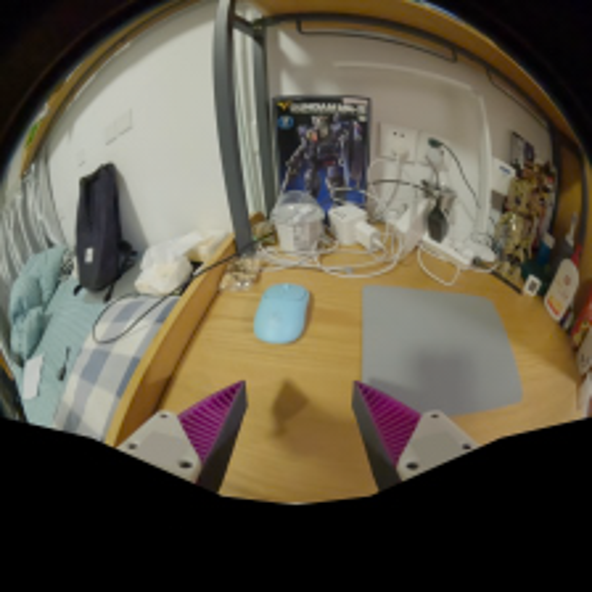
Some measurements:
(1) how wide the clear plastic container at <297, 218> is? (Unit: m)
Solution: 0.088 m
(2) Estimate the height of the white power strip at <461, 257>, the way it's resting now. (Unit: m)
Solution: 0.040 m
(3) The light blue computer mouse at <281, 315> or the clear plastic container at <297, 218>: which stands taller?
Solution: the clear plastic container
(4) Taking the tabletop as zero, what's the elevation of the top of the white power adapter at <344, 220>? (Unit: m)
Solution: 0.065 m
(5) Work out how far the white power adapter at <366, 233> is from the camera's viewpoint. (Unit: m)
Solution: 0.406 m
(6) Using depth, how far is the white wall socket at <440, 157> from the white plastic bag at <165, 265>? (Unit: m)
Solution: 0.716 m
